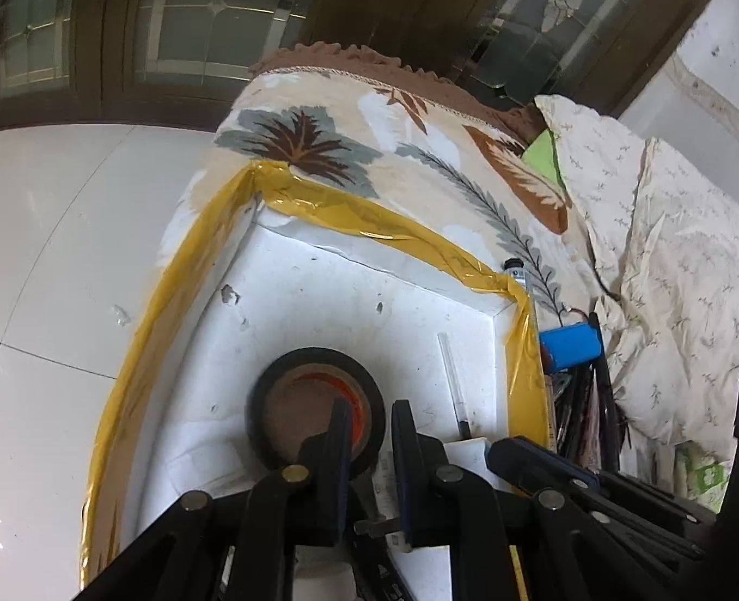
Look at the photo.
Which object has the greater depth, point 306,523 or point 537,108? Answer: Point 537,108
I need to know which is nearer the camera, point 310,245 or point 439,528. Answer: Point 439,528
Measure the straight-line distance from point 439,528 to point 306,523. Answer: 31 millimeters
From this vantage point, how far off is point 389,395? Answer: 172 millimeters
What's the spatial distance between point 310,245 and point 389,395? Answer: 97 millimeters
